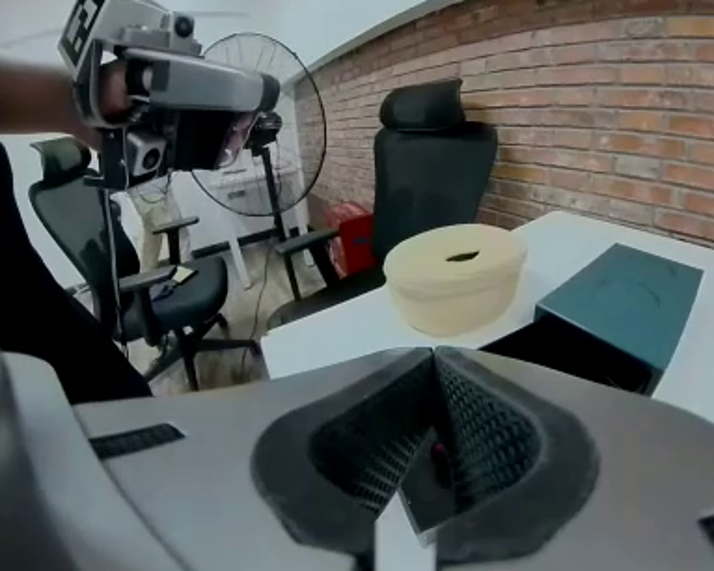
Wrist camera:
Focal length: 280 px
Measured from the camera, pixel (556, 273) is 17.1 in away.
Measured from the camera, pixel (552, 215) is 25.8 in away.
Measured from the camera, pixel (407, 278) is 13.8 in away.
